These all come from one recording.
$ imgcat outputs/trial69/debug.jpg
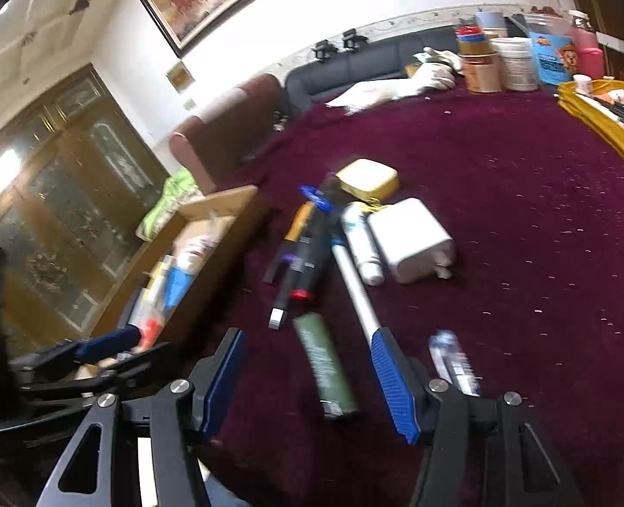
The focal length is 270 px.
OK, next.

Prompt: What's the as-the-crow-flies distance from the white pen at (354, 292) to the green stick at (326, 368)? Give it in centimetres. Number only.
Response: 6.1

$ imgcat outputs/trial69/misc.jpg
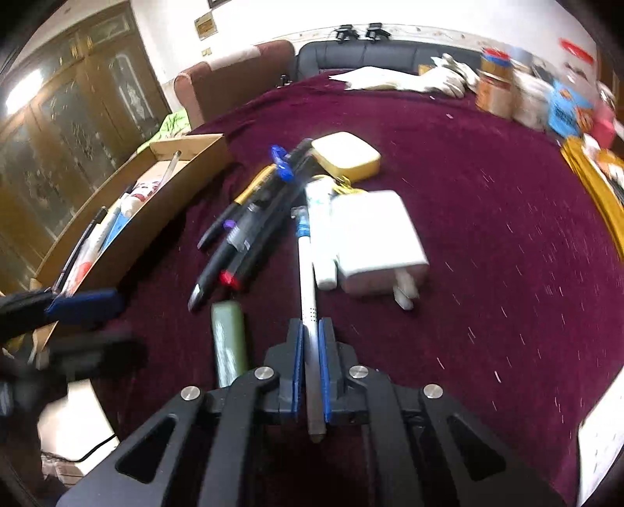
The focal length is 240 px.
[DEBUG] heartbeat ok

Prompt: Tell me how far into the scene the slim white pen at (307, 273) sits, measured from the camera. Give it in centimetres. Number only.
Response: 14.2

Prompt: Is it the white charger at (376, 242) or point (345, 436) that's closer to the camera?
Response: point (345, 436)

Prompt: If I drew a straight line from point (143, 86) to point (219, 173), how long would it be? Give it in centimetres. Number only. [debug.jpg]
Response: 203.5

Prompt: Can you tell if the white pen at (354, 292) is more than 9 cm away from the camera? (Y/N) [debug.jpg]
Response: Y.

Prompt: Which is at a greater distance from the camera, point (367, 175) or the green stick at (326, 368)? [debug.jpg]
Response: point (367, 175)

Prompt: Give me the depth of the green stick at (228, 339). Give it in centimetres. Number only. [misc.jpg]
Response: 12.0

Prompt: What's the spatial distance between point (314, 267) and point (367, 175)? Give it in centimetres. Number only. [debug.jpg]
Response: 12.6

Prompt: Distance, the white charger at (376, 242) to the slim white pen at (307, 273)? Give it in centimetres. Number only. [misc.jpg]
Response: 4.5

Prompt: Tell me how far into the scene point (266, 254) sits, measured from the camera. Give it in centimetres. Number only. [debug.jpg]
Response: 27.2

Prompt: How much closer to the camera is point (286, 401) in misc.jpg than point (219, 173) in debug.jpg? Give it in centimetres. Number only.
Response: 135.2

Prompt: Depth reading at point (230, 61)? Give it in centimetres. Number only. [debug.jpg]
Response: 170.2

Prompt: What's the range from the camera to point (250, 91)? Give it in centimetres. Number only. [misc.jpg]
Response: 122.1

